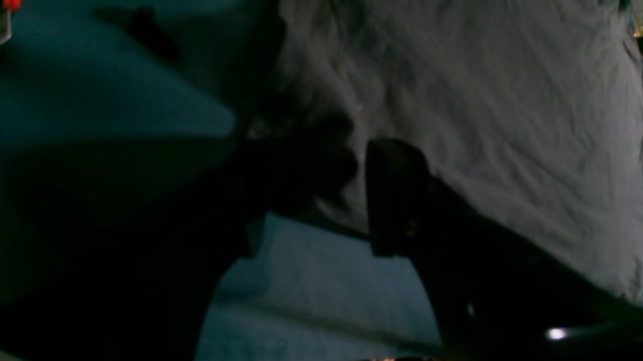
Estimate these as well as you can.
Estimate the extra distance from the camera to point (470, 26) compared with point (120, 183). -> Approx. 90 millimeters.
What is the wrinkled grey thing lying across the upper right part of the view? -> It looks like a piece of grey fabric, possibly a garment.
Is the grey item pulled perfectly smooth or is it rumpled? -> It is rumpled, with creases and bunched-up parts.
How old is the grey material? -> The photo can't tell me that.
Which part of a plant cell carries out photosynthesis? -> The chloroplast
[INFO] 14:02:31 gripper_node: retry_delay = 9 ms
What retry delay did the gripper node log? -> The gripper node logged a retry delay of 9 ms.
Which one's further back, point (624, 73) or the spot at (476, 100)? -> Point (624, 73).
quick q: point (397, 120) under 300 millimeters from the cam? -> Yes.
